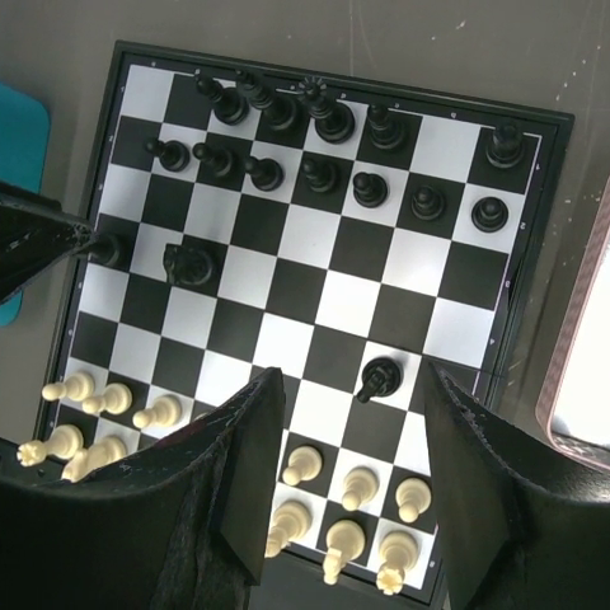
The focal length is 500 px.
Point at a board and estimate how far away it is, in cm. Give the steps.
Position in the image: (329, 285)
Edge pixels: (121, 262), (501, 363)
Size in pixels = sqrt((501 - 121)^2 + (363 - 262)^2) = 393 px
Real size: about 26.7 cm
Distance from the camera = focal length * real size / size in pixels = 500 * 26.7 / 393 = 34.0 cm
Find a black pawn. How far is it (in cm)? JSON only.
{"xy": [369, 184], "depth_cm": 28.7}
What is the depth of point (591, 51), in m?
0.303
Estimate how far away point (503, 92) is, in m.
0.315
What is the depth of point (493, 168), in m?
0.297
